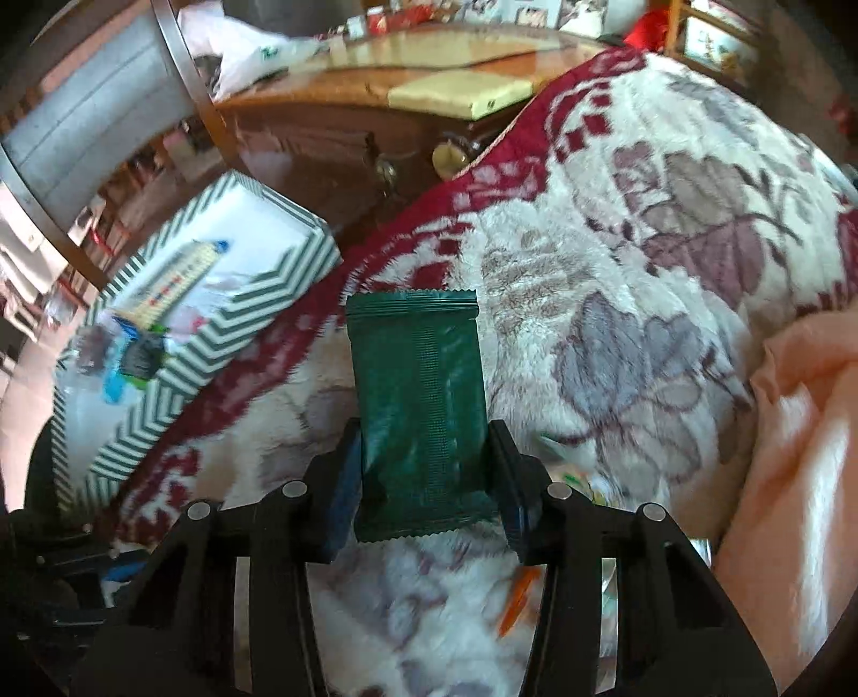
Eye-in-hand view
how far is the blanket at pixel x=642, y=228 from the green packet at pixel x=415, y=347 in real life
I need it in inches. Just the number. 9.7
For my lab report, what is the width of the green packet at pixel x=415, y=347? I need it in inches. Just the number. 1.8
